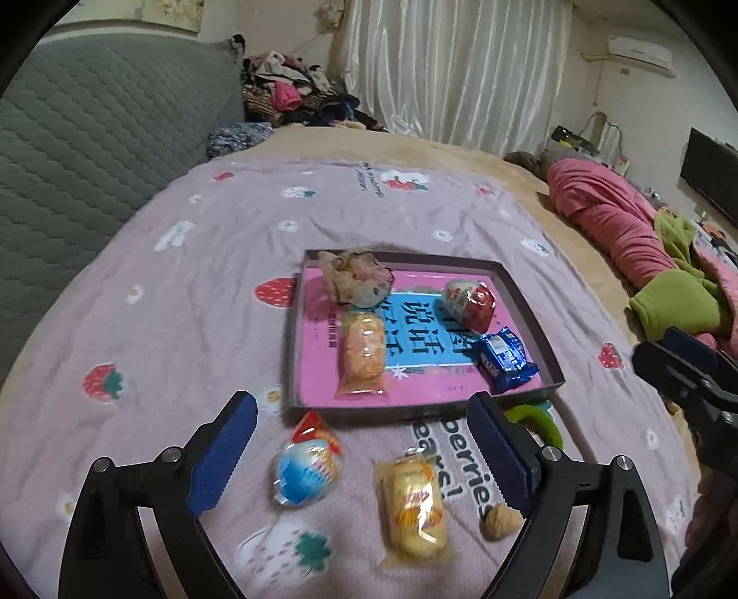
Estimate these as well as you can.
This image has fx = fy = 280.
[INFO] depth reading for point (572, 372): 0.306 m
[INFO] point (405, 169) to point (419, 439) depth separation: 0.509 m
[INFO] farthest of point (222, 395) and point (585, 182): point (585, 182)
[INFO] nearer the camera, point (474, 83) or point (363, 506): point (363, 506)
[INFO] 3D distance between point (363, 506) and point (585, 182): 1.012 m
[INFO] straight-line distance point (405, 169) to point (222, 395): 0.763 m
